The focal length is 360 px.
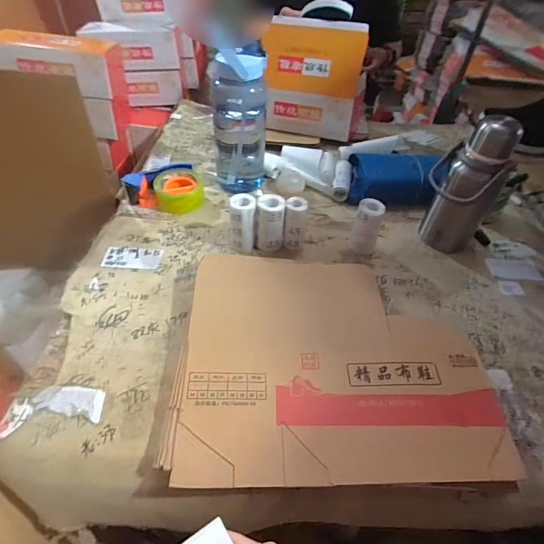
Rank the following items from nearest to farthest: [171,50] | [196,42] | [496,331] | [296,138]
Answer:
[496,331]
[296,138]
[171,50]
[196,42]

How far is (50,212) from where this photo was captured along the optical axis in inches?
35.42

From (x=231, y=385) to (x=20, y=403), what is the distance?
0.274 m

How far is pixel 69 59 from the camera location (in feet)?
3.076

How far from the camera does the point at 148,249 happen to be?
68.9cm

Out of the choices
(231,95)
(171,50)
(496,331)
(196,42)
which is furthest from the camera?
(196,42)

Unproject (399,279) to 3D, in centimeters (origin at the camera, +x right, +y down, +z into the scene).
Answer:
(23.6, 1.5, 66.9)

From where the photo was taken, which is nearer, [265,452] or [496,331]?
[265,452]

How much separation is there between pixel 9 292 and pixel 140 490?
0.752 m

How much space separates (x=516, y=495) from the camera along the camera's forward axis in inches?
18.92

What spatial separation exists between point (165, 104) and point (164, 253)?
0.912m

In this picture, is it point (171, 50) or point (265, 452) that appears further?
point (171, 50)

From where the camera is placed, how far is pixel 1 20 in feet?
4.427

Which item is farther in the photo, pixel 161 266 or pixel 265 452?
pixel 161 266

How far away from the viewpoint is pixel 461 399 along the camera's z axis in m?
0.478

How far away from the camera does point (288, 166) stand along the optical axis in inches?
34.46

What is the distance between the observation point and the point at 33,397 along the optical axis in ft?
1.552

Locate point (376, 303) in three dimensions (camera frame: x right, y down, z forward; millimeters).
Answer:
(164, 50, 570)

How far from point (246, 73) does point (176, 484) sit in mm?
648

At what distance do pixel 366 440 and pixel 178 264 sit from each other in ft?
1.383

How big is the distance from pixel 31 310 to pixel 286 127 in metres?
0.849

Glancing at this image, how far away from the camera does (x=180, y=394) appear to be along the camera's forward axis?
18.29 inches

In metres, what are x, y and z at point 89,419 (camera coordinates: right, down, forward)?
(-0.236, 0.191, 0.467)
